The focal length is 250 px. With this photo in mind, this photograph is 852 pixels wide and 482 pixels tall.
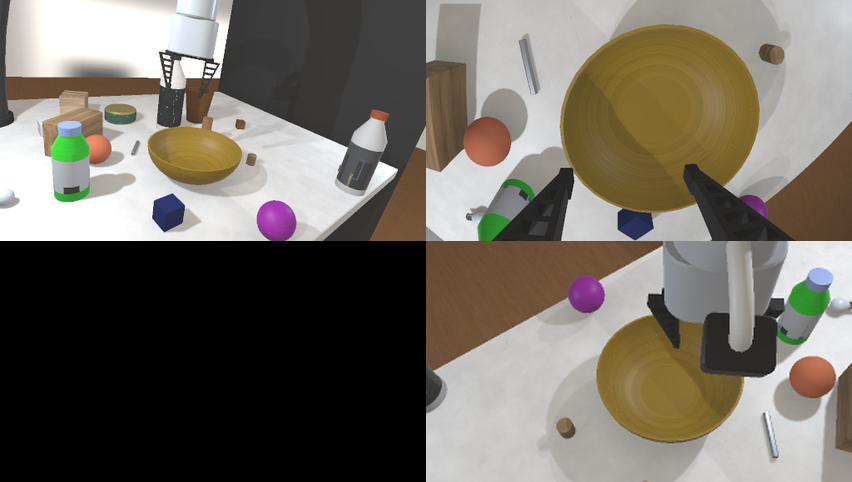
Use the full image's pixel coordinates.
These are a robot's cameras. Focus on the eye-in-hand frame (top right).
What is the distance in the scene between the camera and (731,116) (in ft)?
0.844

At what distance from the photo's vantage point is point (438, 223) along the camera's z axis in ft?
1.051

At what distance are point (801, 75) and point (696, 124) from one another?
0.533ft

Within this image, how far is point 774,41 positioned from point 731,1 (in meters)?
0.074

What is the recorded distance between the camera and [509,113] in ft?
0.854

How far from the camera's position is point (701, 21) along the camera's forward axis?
24.3 centimetres

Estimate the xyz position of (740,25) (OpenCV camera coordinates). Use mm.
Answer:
(114, -104, 248)

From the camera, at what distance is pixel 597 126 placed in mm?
262

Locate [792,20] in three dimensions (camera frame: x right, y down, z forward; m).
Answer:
(0.192, -0.121, 0.249)

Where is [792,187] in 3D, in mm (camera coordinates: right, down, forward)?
(1153, 486, 1565)

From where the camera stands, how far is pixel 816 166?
5.001ft

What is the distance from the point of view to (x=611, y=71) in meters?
0.238

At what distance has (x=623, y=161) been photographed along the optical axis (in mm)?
280

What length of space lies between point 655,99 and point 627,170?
86mm

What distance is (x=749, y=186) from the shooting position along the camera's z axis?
1.100ft

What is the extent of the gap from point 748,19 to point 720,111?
11.0cm

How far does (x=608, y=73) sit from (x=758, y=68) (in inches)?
6.94
